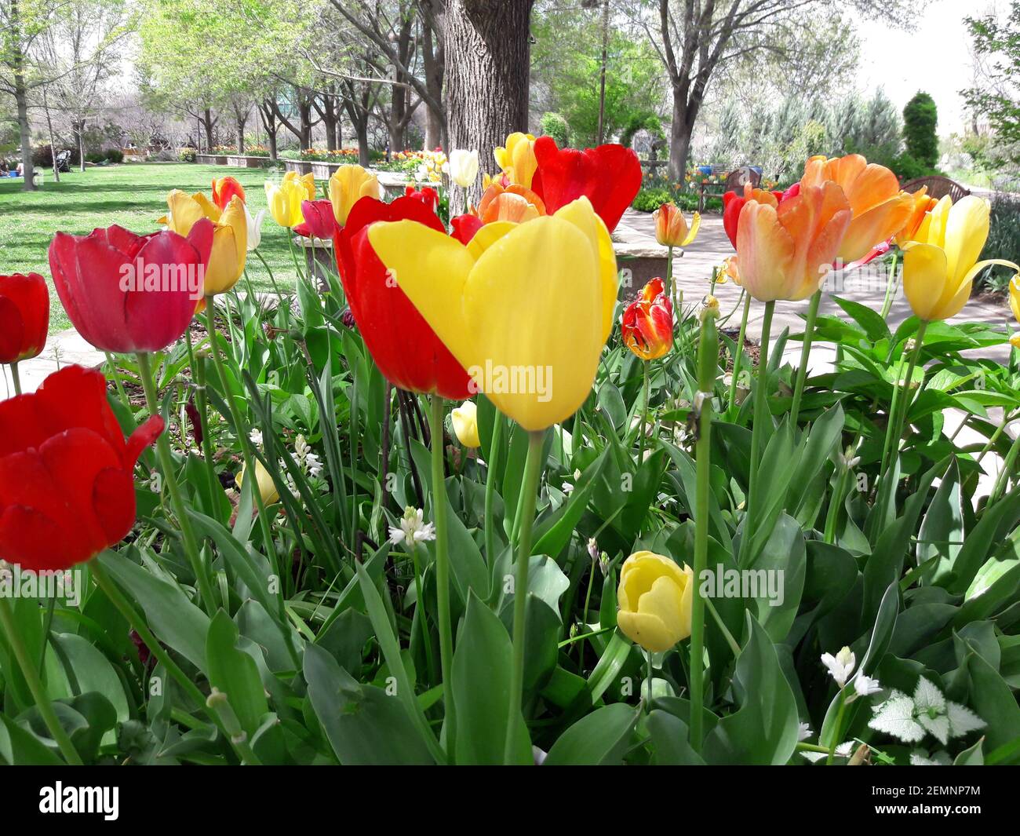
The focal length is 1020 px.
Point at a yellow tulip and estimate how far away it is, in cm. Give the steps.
Location: (515, 304)
Opposite edges: (380, 223), (597, 357)
Span in the image = sqrt((597 - 380)**2 + (357 - 223)**2) = 255 px
Physical span ~ 9.1 cm
Distance = focal length * physical span / span in the image = 1020 * 9.1 / 255 = 36.4 cm
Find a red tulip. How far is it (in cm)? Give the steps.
Location: (393, 305)
Opposite edges: (356, 203), (425, 391)
Span in the image = sqrt((425 - 356)**2 + (391 - 203)**2) = 200 px
Physical span ~ 8.6 cm
Distance = focal length * physical span / span in the image = 1020 * 8.6 / 200 = 43.9 cm
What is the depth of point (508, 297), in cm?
35.8
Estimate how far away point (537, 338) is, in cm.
36.1
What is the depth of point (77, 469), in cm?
41.1
